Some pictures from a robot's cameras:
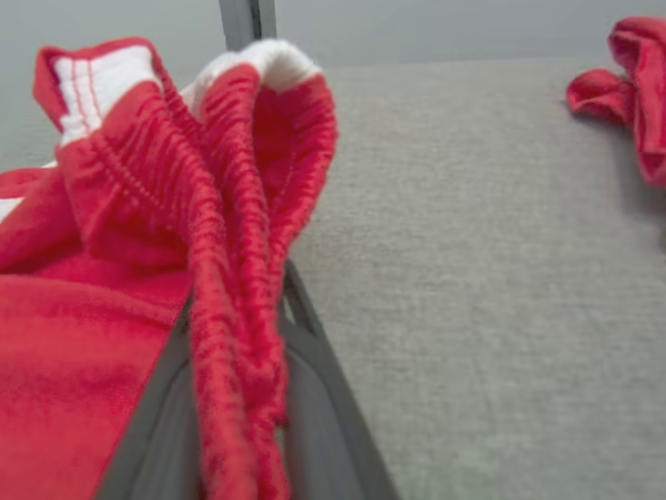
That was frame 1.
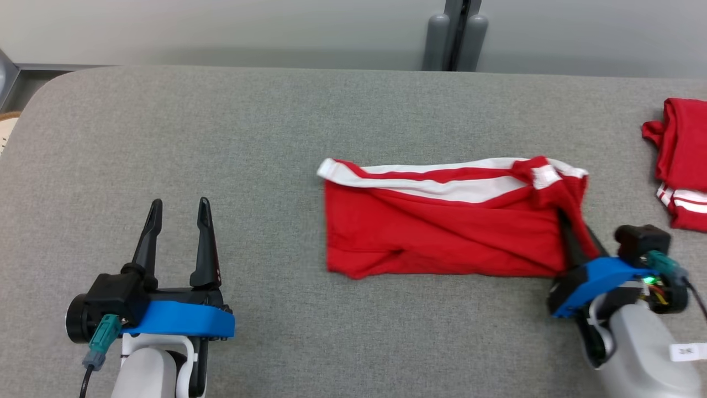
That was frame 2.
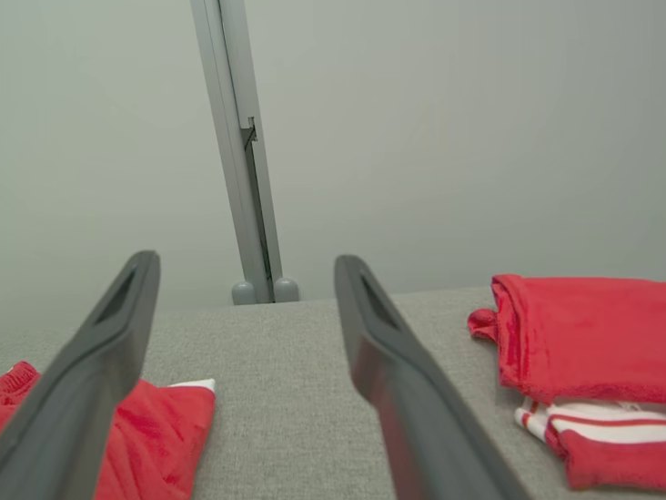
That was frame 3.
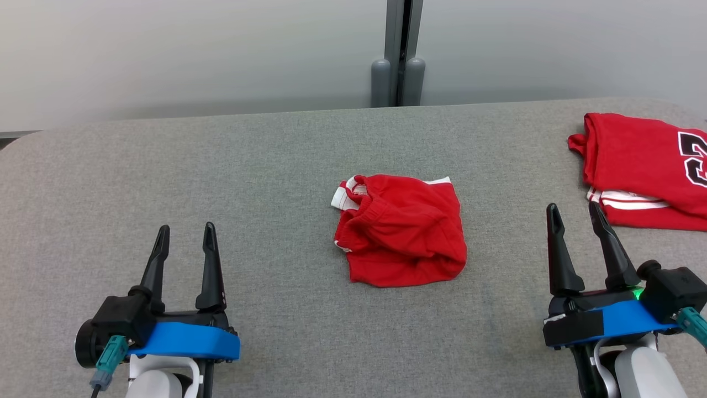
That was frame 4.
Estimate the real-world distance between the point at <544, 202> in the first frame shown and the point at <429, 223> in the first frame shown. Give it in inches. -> The point at <544, 202> in the first frame shown and the point at <429, 223> in the first frame shown are 1.7 in apart.
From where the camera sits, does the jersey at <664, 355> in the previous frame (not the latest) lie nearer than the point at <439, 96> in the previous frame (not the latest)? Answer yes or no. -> yes
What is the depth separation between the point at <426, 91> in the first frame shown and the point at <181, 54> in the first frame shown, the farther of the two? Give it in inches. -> The depth of the point at <181, 54> in the first frame shown exceeds that of the point at <426, 91> in the first frame shown by 11.1 in.
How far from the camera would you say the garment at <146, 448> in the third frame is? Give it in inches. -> The range from the camera to the garment at <146, 448> in the third frame is 8.3 in.
